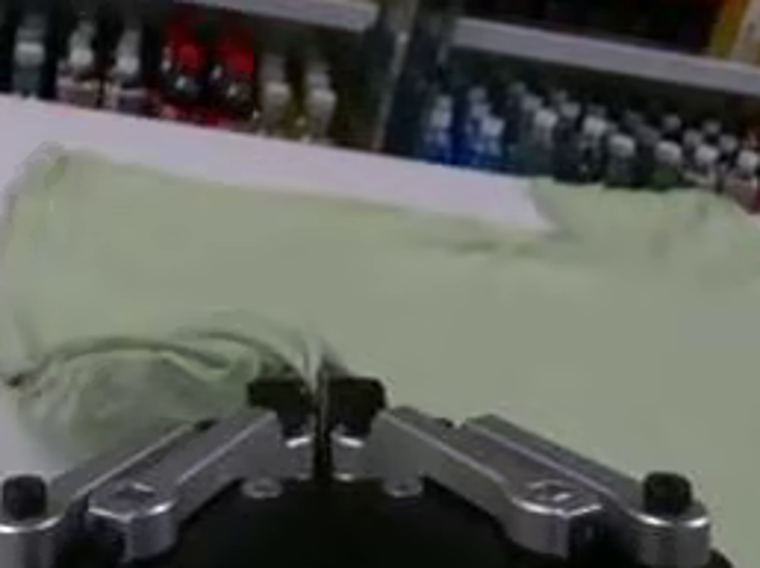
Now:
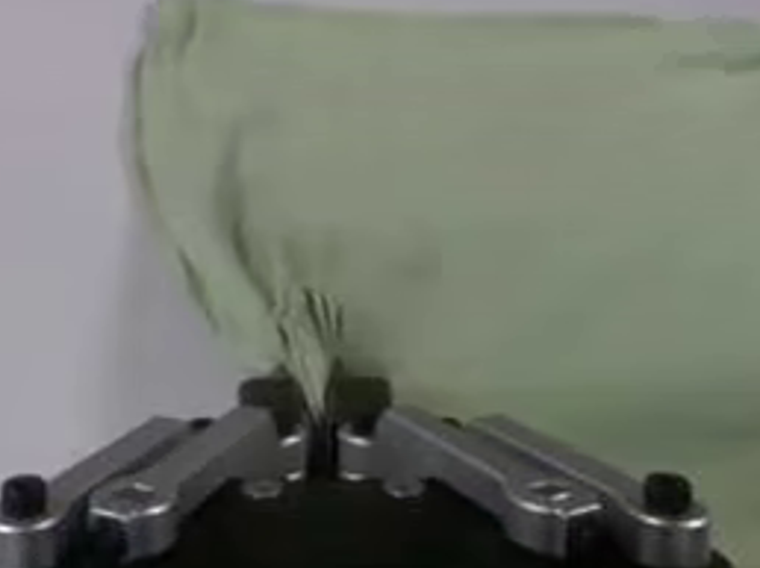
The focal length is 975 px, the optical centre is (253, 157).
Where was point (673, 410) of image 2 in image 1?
out of view
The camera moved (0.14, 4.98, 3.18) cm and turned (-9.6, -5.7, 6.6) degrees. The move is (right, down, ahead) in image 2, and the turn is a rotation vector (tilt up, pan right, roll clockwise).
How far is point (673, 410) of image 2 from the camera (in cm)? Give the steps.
Same point in image 1: out of view, so can't triangulate
Estimated depth ≈ 26.5 cm
